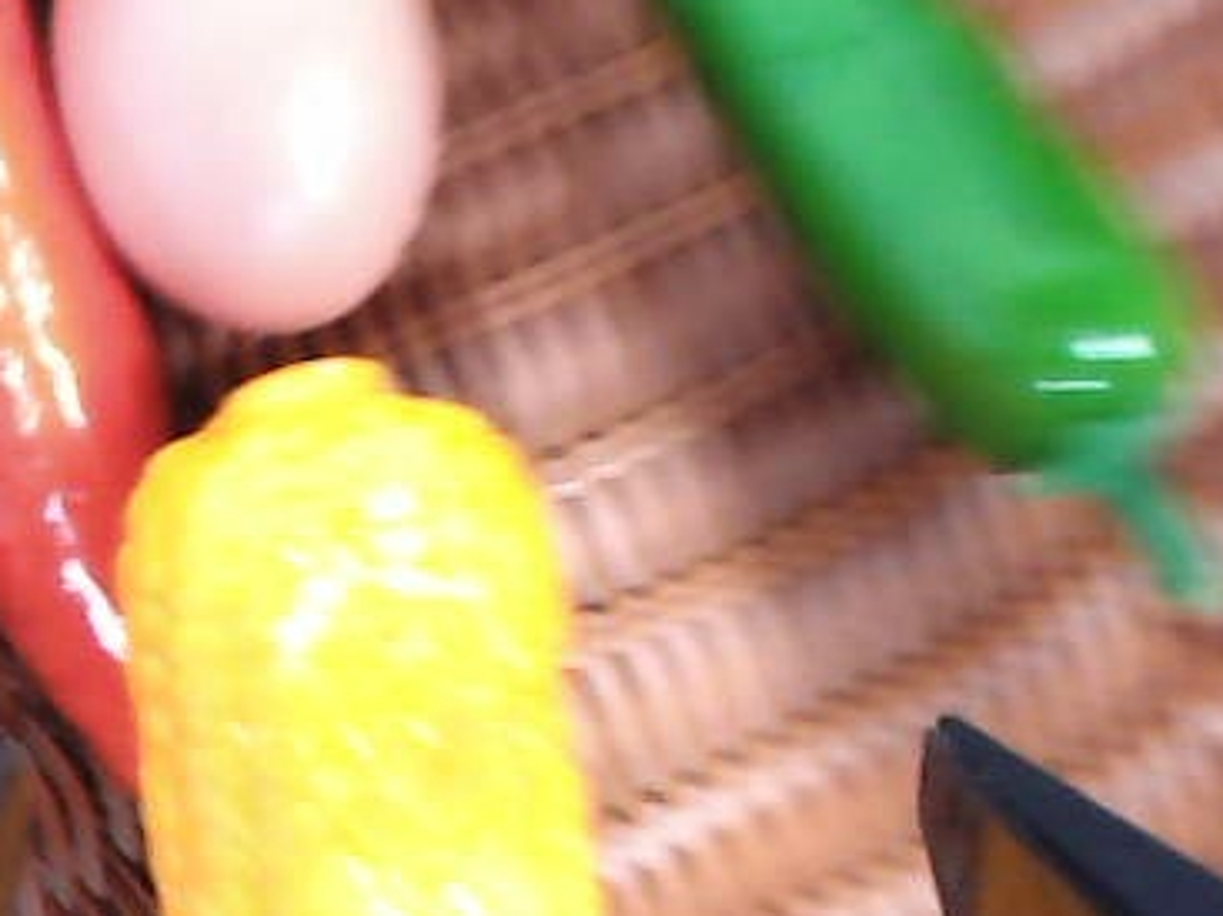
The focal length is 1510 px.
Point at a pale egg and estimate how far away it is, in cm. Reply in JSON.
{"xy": [248, 68], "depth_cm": 16.7}
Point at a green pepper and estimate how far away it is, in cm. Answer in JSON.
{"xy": [853, 105], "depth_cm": 17.6}
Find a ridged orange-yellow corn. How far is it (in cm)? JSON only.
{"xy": [359, 804], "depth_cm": 14.3}
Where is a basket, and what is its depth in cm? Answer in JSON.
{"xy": [793, 600], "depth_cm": 19.6}
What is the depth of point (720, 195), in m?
0.20
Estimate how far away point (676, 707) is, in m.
0.20
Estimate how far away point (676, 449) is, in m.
0.20
